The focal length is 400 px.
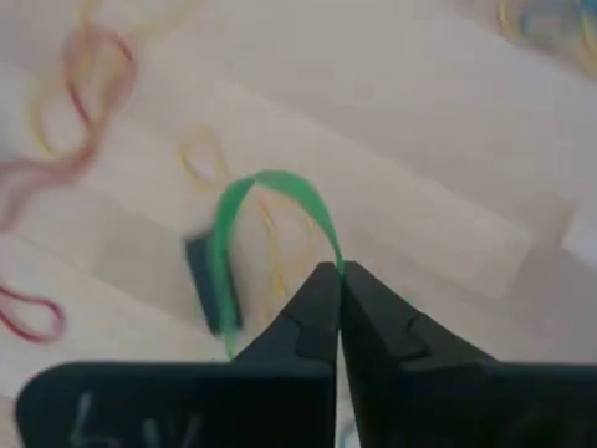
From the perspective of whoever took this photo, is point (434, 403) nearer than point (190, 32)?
Yes

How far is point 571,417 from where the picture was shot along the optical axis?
0.036 m

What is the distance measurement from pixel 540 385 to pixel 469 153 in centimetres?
22.5

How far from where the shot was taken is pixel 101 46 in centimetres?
23.1

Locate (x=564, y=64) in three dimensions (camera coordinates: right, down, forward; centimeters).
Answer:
(15.5, -9.3, 23.6)

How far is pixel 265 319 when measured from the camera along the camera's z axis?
0.800ft

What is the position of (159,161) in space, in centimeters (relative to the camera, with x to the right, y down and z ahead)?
(-8.2, -3.7, 23.6)

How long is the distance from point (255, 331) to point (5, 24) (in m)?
0.231

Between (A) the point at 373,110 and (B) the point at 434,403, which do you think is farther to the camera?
(A) the point at 373,110

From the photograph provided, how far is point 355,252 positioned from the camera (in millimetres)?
242

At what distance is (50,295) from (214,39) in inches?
7.14

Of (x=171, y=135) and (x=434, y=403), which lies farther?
(x=171, y=135)

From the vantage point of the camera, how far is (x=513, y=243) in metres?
0.243

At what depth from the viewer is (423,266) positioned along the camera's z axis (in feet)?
0.798

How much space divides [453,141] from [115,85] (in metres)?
0.200

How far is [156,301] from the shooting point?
0.794ft

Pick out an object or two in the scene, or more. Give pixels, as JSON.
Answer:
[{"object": "green rubber band", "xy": [258, 237]}]

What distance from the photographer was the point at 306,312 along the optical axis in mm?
79
